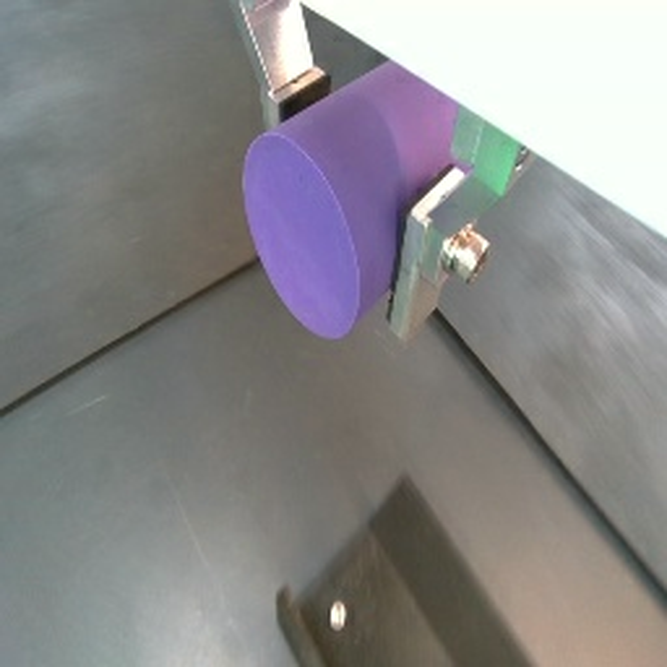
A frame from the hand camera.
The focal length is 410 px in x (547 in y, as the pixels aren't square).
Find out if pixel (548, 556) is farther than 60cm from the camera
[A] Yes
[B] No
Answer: B
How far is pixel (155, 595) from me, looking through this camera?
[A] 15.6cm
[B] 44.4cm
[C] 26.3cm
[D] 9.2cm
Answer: C
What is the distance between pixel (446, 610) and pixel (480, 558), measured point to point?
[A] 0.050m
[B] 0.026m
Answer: A
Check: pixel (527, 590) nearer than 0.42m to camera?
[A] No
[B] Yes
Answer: B
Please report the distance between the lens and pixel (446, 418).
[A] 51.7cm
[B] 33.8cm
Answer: B
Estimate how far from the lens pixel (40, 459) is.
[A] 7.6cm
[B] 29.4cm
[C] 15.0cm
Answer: B
